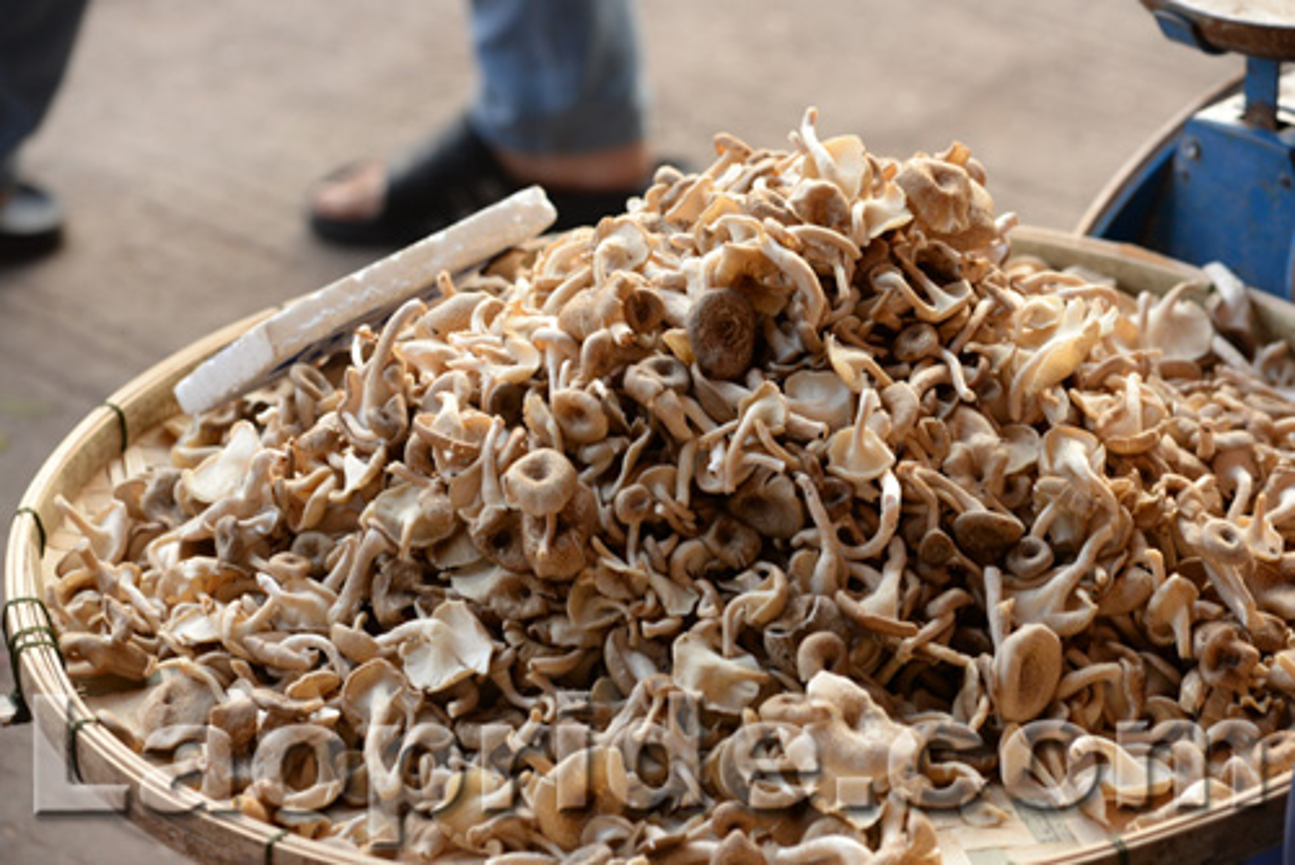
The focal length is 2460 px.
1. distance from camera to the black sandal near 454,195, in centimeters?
184.0 centimeters
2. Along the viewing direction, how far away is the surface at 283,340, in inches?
47.7 inches
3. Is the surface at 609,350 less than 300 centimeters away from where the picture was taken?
yes
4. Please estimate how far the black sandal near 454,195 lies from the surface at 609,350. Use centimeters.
74.3 centimeters
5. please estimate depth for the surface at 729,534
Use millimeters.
1114 millimeters
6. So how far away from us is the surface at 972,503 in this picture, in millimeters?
1108 millimeters
